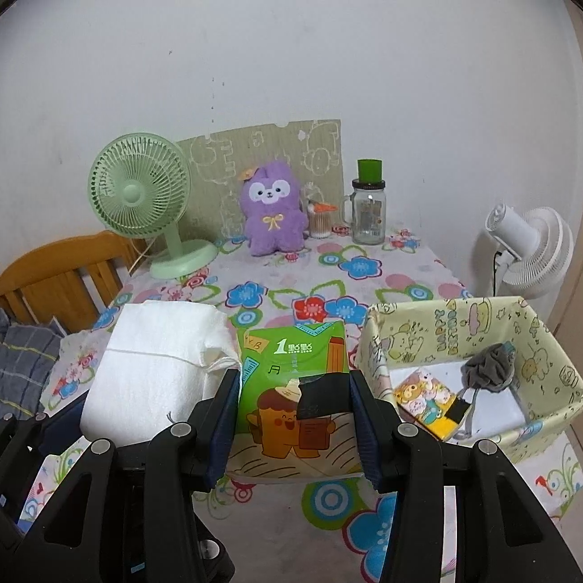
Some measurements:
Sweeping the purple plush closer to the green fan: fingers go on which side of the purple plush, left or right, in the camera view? Right
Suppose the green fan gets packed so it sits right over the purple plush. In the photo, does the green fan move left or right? Right
